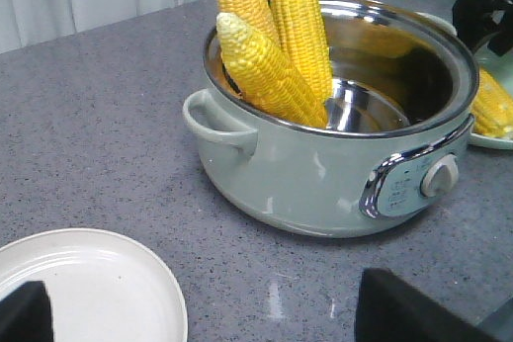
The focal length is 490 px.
**Alignment to the white plate located at (119, 307), two components please: lateral and vertical.**
Left by 67 mm, then down by 170 mm.

